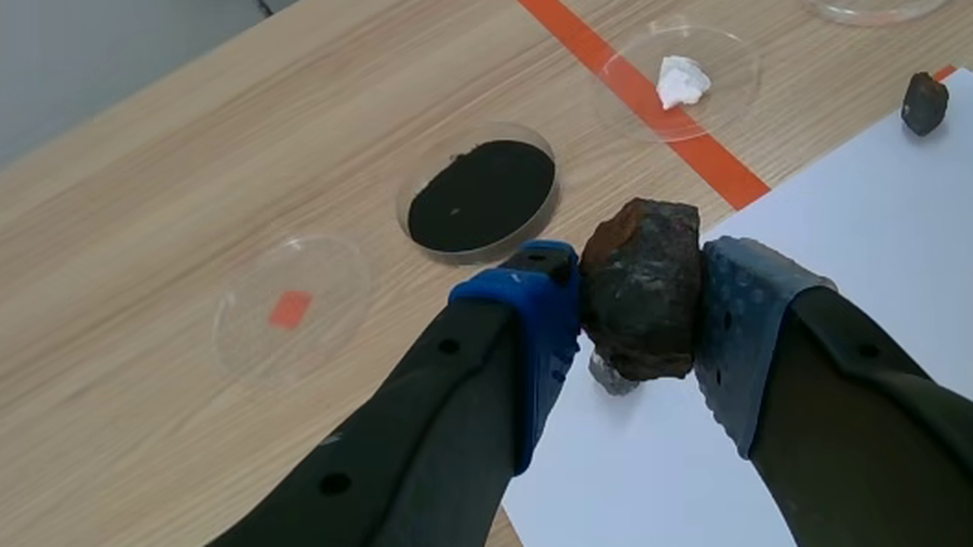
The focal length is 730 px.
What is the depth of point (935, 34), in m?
0.37
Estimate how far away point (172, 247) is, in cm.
42.1
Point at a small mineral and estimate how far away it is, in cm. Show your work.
Pixel: (642, 260)
Edge pixels: (641, 199), (641, 380)
Span in pixels = 380 − 199 = 181 px
Physical span ≈ 3.3 cm
Distance from the camera = focal length × physical span ÷ span in pixels = 730 × 3.3 ÷ 181 = 13.3 cm
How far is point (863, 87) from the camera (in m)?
0.36
